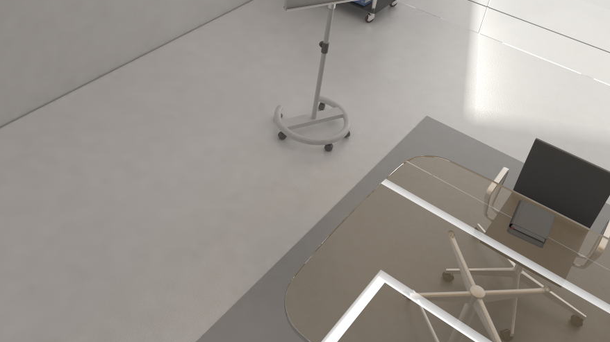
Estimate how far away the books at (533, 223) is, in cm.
284.0
